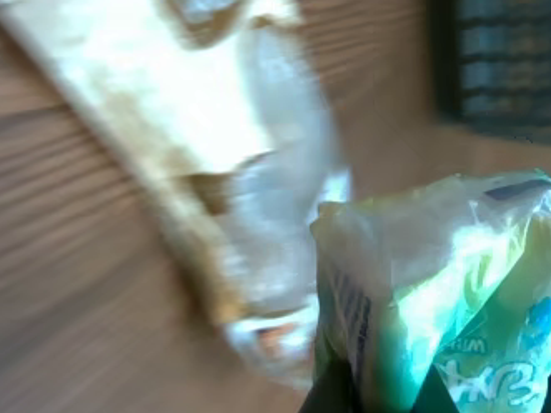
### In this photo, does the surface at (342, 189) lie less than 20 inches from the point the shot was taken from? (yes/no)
yes

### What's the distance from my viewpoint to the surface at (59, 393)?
around 7.6 inches

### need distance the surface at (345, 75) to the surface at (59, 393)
around 10.4 inches

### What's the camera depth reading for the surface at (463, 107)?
around 22.1 inches

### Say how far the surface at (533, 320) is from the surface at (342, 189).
around 8.0 inches

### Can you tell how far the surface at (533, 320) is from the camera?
around 4.1 inches

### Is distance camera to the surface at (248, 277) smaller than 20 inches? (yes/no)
yes

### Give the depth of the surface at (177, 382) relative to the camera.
around 9.5 inches

